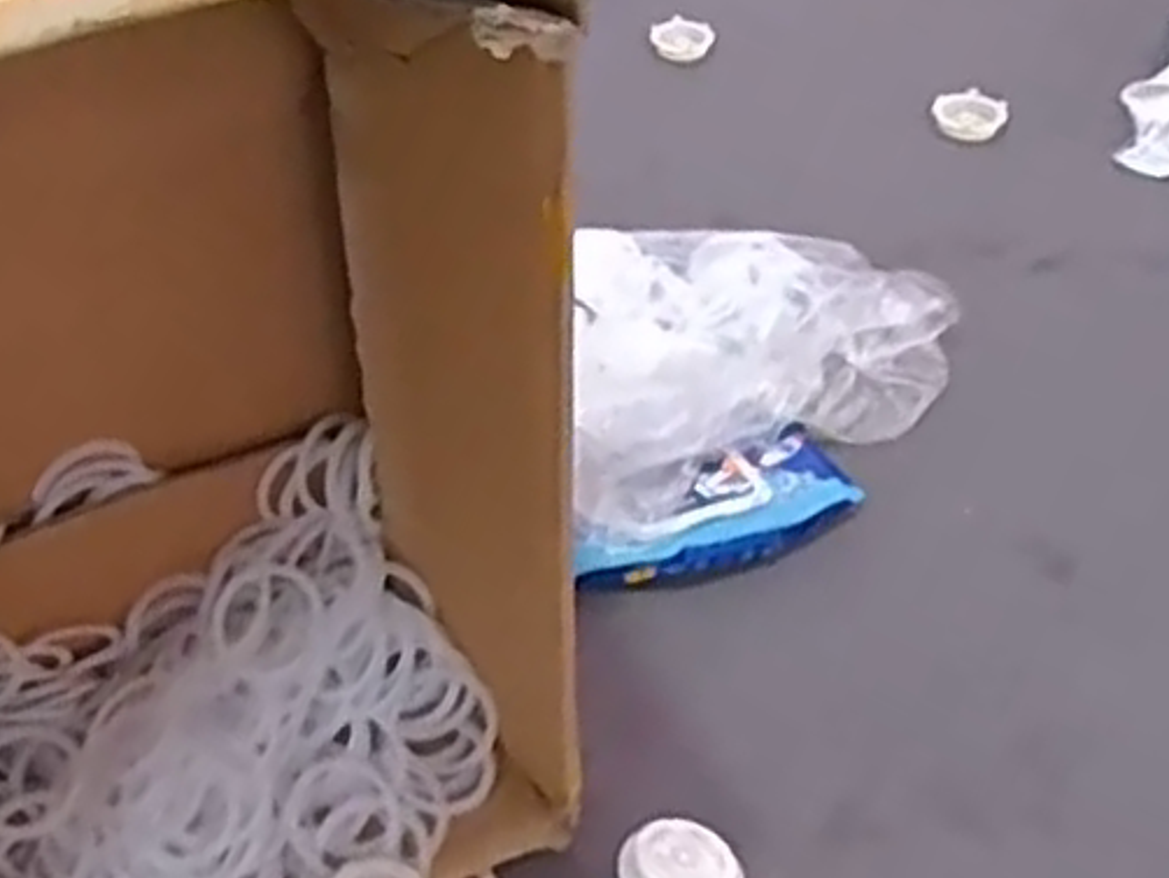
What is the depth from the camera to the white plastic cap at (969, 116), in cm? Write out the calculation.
Edges: (930, 116), (1009, 116)
Real size parallel to the image plane ≈ 6.8 cm
Apparent size = 1009 − 930 = 79 px
Focal length ≈ 1410 px
Depth = focal length × real size ÷ apparent size = 1410 × 6.8 ÷ 79 = 121.4 cm
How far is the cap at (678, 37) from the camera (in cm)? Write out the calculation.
Edges: (647, 38), (717, 38)
Real size parallel to the image plane ≈ 6.7 cm
Apparent size = 717 − 647 = 70 px
Depth = focal length × real size ÷ apparent size = 1410 × 6.7 ÷ 70 = 135.0 cm
